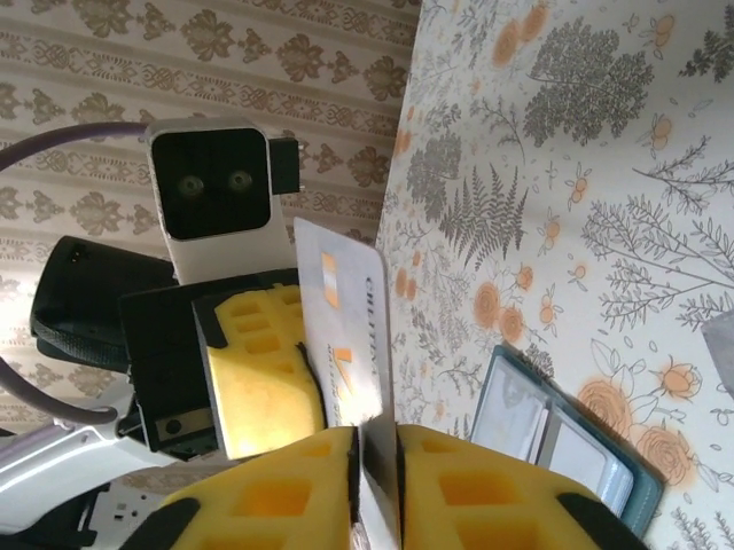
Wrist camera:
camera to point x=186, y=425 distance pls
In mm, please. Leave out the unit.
182
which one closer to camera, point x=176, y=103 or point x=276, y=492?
point x=276, y=492
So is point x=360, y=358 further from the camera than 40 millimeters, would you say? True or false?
True.
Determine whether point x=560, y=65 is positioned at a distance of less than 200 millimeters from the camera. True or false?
False.
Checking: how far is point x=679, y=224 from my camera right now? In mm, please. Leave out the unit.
227
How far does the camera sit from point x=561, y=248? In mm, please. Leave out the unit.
309
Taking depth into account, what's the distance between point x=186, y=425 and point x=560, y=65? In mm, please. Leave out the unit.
340
